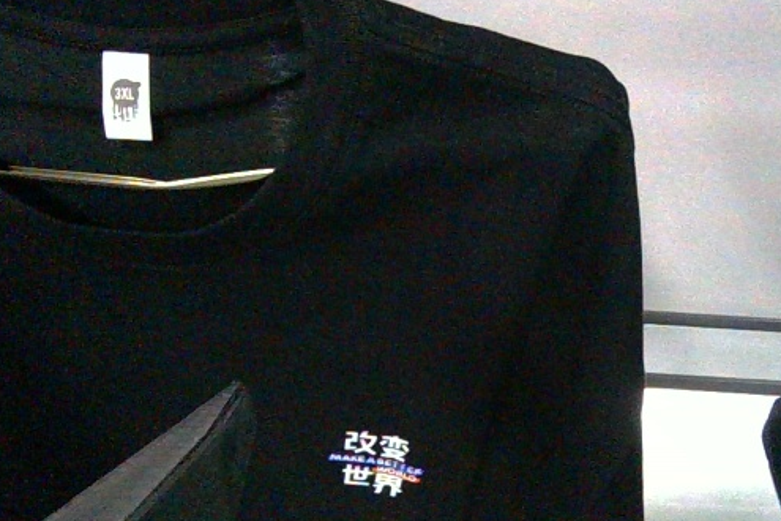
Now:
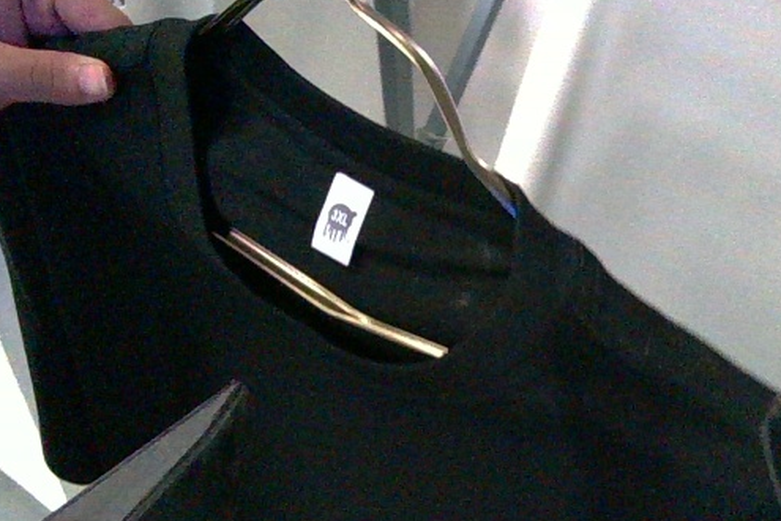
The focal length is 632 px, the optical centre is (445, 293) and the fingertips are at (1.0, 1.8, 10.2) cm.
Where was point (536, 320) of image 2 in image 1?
[336, 70]
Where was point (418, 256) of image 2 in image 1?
[216, 97]
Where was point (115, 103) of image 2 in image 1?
out of view
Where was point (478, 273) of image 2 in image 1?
[279, 88]
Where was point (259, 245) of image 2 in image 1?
[50, 165]
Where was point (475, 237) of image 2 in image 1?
[260, 50]
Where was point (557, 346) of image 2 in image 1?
[367, 89]
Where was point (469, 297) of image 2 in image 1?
[280, 115]
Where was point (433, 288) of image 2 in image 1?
[241, 121]
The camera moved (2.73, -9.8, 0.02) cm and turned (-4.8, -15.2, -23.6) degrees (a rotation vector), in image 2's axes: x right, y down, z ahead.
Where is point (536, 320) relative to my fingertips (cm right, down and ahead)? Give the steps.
In image 1: (336, 70)
Lens distortion: small
Corrected for the turn = (336, 70) rotated by (4.8, 15.2, 23.6) degrees = (613, 16)
Disparity in y = 16 − 320 = -304 px
Pixels from centre = 16 − 293 = -277 px
Depth = (focal length × move down − pixels from centre × move ahead) / disparity = (632 × (-9.8) − (-277) × 0.02) / (-304) = (-6193.6 − (-5.54)) / (-304) = -6188.06 / (-304) = 20.4 cm
Right of the camera = (x − centre x) × depth / focal length = (536 − 445) × 20.4 / 632 = 2.9 cm
Down from the camera = (y − centre y) × depth / focal length = (320 − 293) × 20.4 / 632 = 0.9 cm
From the fingertips = (right, down, depth) − fingertips = (2.9, 0.9, 20.4) − (1.0, 1.8, 10.2) = (1.9, -0.9, 10.2) cm
Would the fingertips close on that exact spot? no
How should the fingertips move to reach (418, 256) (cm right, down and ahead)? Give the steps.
In image 1: (216, 97)
Lens distortion: small
Corrected for the turn = (216, 97) rotated by (4.8, 15.2, 23.6) degrees = (489, 6)
Disparity in y = 6 − 256 = -250 px
Pixels from centre = 6 − 293 = -287 px
Depth = (focal length × move down − pixels from centre × move ahead) / disparity = (632 × (-9.8) − (-287) × 0.02) / (-250) = (-6193.6 − (-5.74)) / (-250) = -6187.86 / (-250) = 24.8 cm
Right of the camera = (x − centre x) × depth / focal length = (418 − 445) × 24.8 / 632 = -1.1 cm
Down from the camera = (y − centre y) × depth / focal length = (256 − 293) × 24.8 / 632 = -1.5 cm
From the fingertips = (right, down, depth) − fingertips = (-1.1, -1.5, 24.8) − (1.0, 1.8, 10.2) = (-2.1, -3.3, 14.6) cm
Would the fingertips close on that exact spot? no
